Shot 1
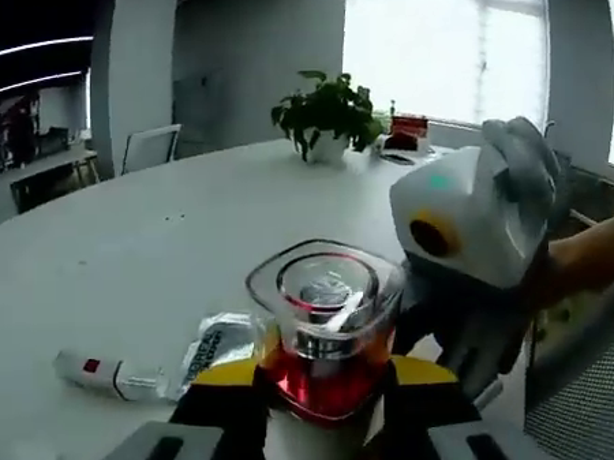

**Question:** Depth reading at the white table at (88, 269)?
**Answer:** The white table at (88, 269) sits about 35.6 cm away.

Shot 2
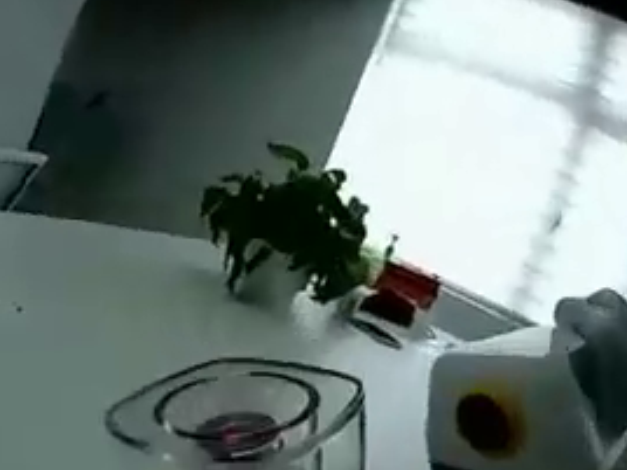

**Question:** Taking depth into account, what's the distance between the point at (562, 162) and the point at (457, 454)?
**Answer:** The distance is about 247.7 cm.

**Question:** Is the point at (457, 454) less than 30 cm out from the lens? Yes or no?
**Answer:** Yes

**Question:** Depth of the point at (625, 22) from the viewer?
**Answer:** The point at (625, 22) sits about 220.9 cm away.

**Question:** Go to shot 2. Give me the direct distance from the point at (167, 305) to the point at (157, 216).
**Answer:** I'd say 228.9 cm.

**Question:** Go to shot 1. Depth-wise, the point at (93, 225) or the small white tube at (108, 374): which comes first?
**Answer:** The small white tube at (108, 374) is closer to the camera.

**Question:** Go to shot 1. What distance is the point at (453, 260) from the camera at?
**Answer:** Close to 11.6 cm.

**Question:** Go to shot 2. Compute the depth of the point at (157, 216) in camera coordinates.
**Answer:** Depth: 291.9 cm.

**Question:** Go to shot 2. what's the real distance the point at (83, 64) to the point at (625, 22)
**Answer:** I'd say 354.2 cm.

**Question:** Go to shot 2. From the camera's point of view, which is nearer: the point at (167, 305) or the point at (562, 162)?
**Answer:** The point at (167, 305) is nearer.

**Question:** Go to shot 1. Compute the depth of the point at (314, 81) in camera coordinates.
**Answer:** 237.5 cm from the camera.

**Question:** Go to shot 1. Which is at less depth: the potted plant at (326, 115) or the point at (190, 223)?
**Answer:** Closer: the point at (190, 223)

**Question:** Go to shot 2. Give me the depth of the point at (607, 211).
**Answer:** That's 216.4 cm.

